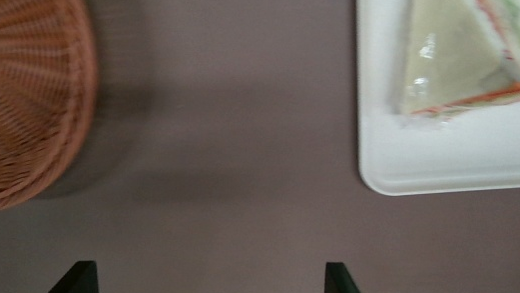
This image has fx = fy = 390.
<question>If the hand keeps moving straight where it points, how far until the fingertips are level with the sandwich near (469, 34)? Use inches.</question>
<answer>~6.7 in</answer>
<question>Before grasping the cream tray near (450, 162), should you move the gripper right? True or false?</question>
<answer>true</answer>
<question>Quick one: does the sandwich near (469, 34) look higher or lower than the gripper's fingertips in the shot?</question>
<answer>higher</answer>
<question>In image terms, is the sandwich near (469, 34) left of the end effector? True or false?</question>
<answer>false</answer>
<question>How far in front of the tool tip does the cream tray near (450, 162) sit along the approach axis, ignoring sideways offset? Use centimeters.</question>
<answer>~19.9 cm</answer>
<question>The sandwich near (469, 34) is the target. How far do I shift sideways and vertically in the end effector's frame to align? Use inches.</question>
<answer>right by 7.8 in, then up by 4.5 in</answer>
